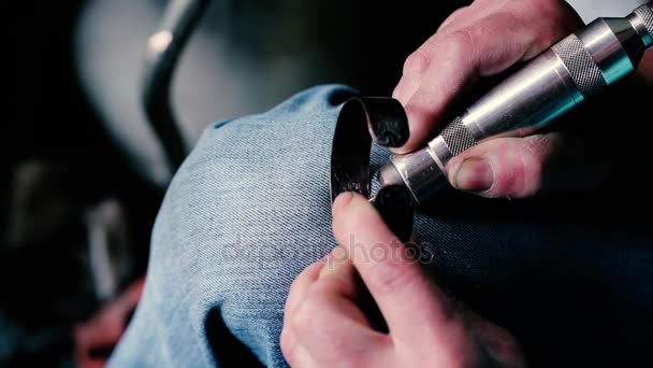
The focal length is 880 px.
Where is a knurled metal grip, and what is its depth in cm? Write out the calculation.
Pixel: (580, 66)
Opposite edges: (563, 40), (598, 92)
Span in the image = √((598 − 563)² + (92 − 40)²) = 63 px
Physical span ≈ 2.5 cm
Distance = focal length × physical span ÷ span in the image = 880 × 2.5 ÷ 63 = 34.9 cm
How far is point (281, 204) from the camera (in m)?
0.404
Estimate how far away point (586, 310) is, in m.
0.390
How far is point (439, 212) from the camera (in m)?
0.396
